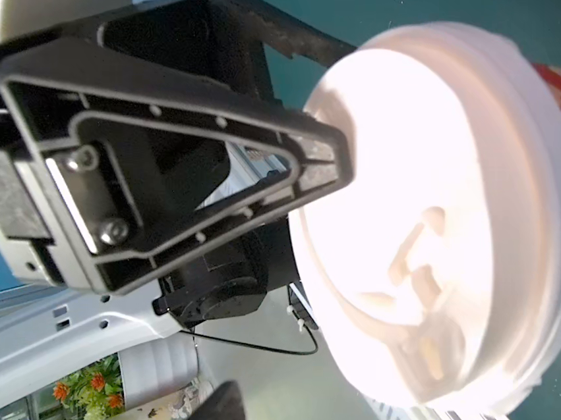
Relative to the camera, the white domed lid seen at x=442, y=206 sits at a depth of 89 mm.
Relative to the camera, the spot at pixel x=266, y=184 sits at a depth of 130 mm.
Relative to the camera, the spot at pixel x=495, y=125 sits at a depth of 79 mm.
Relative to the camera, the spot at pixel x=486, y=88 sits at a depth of 81 mm.
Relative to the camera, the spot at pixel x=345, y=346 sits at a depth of 114 mm.
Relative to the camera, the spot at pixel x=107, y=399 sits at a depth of 929 mm.
